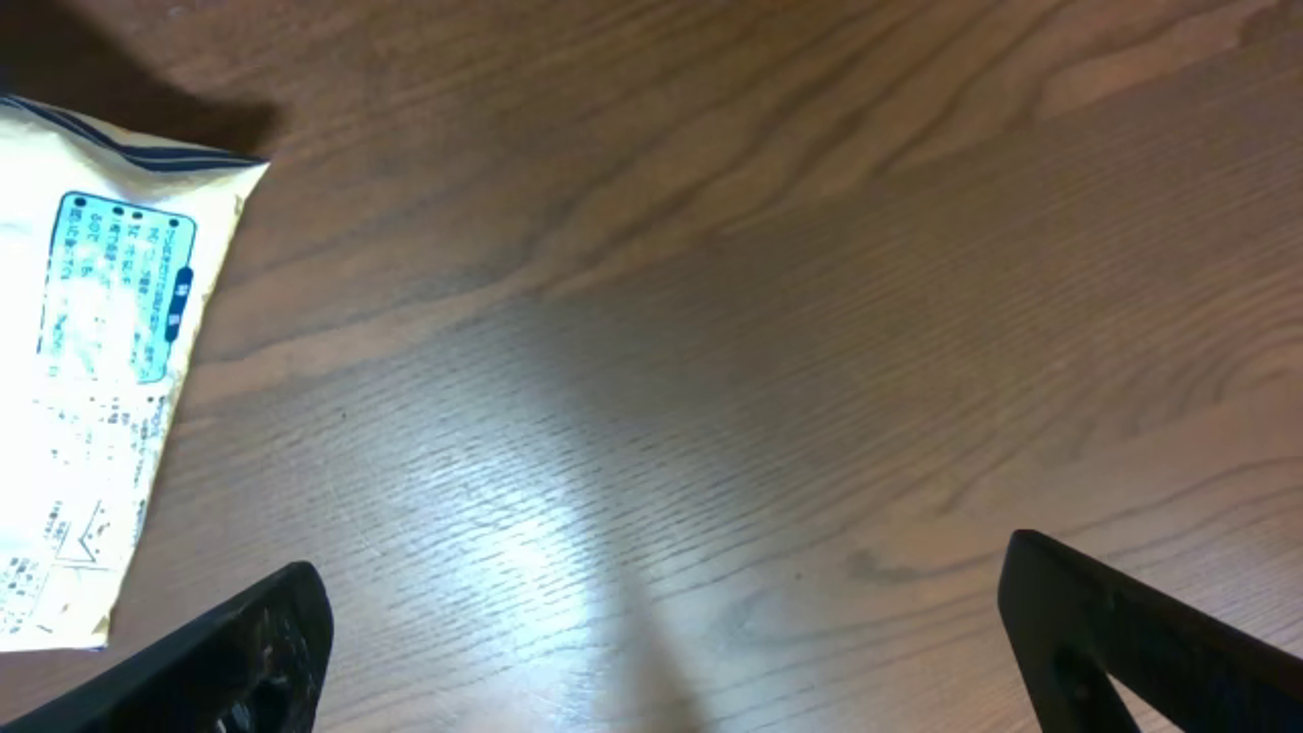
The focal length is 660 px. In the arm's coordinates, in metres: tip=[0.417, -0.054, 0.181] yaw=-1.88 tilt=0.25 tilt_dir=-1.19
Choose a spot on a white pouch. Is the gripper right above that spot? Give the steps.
White pouch: at (119, 200)
Going straight down, the gripper lands at: (561, 328)
Offset right in the image ≈ -0.132 m
Offset up in the image ≈ 0.053 m
Image right, in the arm's axes = (cos(yaw), sin(yaw)) = (cos(-1.88), sin(-1.88)) = (-0.304, -0.953)
Image up, in the arm's axes = (-sin(yaw), cos(yaw)) = (0.953, -0.304)
Move = offset right × image right + offset up × image up = -0.132 × (-0.304, -0.953) + 0.053 × (0.953, -0.304) = (0.091, 0.110) m
New position = tip + move = (0.417, -0.054) + (0.091, 0.110) = (0.508, 0.056) m
Distance to move = √(0.091² + 0.110²) = 0.143 m
Lined up (within 0.02 m)? 0.143 ≥ 0.02, so no
